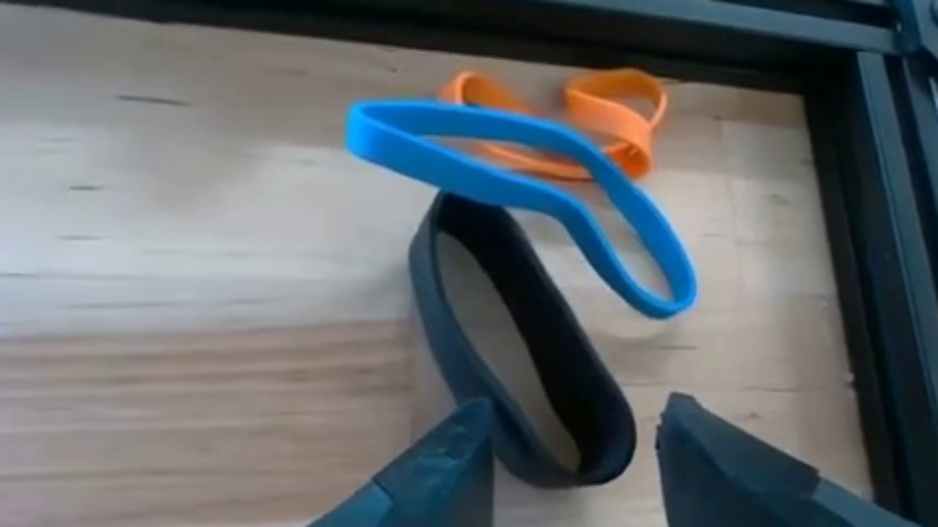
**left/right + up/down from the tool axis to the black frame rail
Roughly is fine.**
Right: 0.06 m; up: 0.06 m.

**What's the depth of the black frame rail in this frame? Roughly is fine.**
0.15 m.

